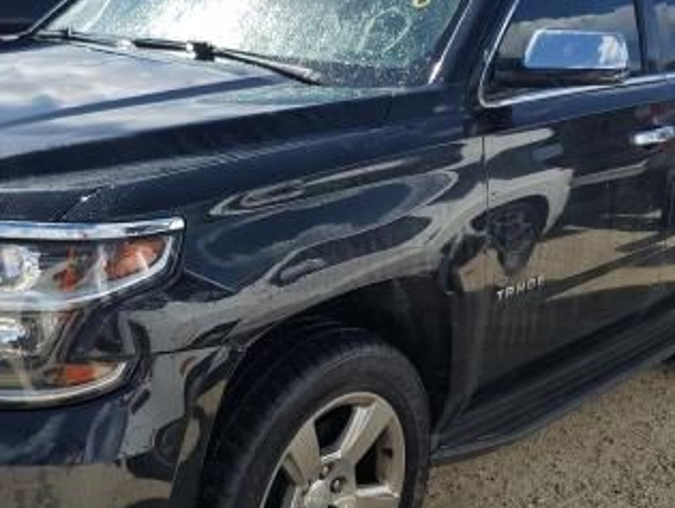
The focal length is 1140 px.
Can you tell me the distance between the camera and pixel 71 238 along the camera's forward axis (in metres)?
2.12

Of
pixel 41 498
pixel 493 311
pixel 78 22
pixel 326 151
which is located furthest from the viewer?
pixel 78 22

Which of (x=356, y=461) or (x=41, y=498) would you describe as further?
(x=356, y=461)

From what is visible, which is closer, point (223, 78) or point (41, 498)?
point (41, 498)

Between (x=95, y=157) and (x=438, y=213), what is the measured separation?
3.09 feet

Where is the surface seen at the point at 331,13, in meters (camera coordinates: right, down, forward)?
(-0.02, -0.69, 3.30)

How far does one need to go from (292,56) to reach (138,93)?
0.58 m

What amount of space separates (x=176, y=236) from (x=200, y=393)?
0.32 meters

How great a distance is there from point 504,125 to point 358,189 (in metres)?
0.63

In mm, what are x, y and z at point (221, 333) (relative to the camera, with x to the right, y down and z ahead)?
(-234, 160, 2302)

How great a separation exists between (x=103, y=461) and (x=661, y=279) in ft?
8.70

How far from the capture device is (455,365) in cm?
309

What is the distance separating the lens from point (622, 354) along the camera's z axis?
4065 millimetres

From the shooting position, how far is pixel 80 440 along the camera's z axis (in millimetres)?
2110

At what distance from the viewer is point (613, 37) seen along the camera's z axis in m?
3.15

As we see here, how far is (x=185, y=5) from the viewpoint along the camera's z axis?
11.8ft

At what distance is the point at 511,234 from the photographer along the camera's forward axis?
10.3ft

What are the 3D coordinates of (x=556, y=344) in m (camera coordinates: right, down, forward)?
(0.67, 0.28, 3.60)

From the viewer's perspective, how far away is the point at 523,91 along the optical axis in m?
3.22

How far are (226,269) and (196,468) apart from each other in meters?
0.41

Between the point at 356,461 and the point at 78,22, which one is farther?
the point at 78,22

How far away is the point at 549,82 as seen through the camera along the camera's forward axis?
10.5 ft

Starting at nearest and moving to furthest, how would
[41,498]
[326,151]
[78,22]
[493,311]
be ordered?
1. [41,498]
2. [326,151]
3. [493,311]
4. [78,22]
